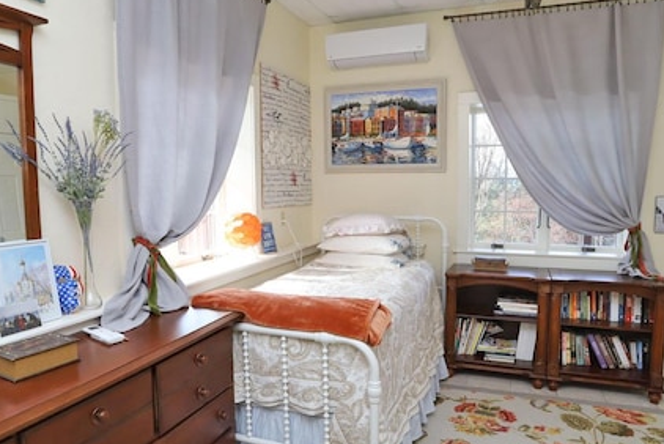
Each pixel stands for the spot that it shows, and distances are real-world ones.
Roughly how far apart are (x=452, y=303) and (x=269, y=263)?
1295 mm

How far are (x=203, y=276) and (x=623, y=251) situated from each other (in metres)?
2.86

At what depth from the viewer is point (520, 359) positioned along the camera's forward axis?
11.3ft

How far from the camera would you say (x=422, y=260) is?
3.68 meters

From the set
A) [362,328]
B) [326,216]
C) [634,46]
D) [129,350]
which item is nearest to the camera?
[129,350]

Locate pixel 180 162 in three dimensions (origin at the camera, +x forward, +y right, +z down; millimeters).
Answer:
(2326, -719, -276)

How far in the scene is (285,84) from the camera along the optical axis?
3.64 meters

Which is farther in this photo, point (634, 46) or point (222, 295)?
point (634, 46)

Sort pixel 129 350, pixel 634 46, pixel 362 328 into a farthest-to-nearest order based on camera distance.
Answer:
pixel 634 46
pixel 362 328
pixel 129 350

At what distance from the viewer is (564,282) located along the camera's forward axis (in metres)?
3.20

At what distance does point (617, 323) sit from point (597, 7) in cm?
208

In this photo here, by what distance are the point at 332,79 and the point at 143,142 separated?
2.21 m

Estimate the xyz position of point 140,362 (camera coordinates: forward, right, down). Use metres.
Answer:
(1.50, -0.59, 0.44)

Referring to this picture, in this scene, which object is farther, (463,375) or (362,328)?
(463,375)

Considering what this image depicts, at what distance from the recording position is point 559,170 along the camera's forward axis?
347 centimetres

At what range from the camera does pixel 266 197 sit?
339cm

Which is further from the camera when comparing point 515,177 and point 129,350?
point 515,177

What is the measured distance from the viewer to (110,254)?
208 centimetres

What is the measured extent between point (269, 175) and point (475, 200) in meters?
1.59

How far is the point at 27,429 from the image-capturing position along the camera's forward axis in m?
1.15

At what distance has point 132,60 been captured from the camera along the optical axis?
2.07m

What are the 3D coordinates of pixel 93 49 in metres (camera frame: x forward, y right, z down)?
(1.99, -0.96, -0.69)

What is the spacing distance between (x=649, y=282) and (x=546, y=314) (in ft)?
2.05
